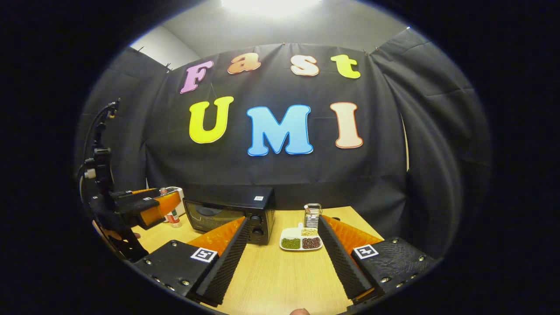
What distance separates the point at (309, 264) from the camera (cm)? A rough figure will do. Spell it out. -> thirty centimetres
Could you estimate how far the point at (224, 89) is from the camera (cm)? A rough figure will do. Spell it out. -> seventy-four centimetres
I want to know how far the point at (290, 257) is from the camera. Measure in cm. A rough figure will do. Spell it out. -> thirty-five centimetres
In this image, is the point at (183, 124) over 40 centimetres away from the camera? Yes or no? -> yes
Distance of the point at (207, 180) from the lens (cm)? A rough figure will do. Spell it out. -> seventy-seven centimetres
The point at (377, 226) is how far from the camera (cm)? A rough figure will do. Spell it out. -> sixty-eight centimetres
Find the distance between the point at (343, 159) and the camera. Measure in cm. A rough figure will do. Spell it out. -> seventy-two centimetres
